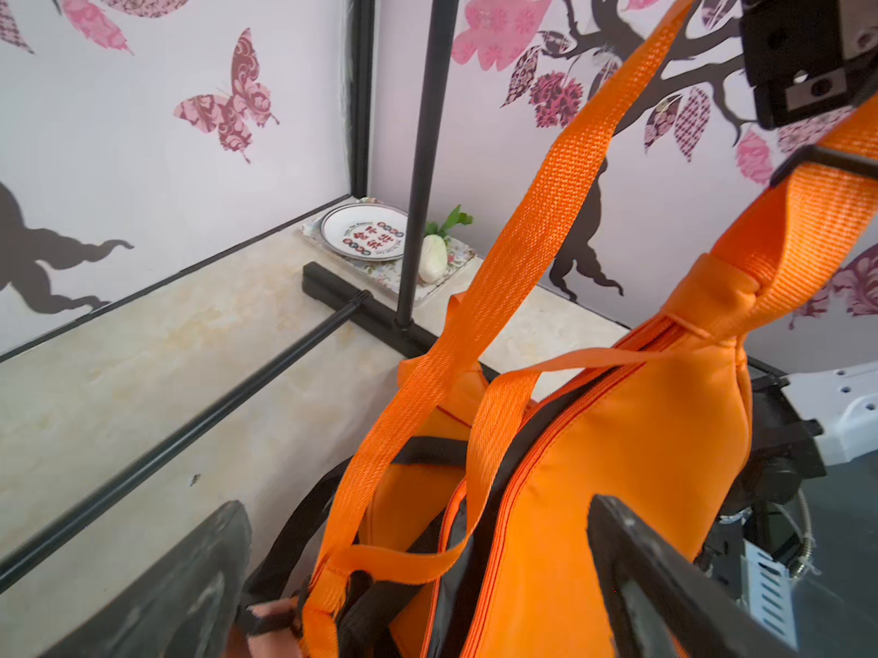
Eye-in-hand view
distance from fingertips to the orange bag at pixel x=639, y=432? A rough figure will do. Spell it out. Seventeen centimetres.
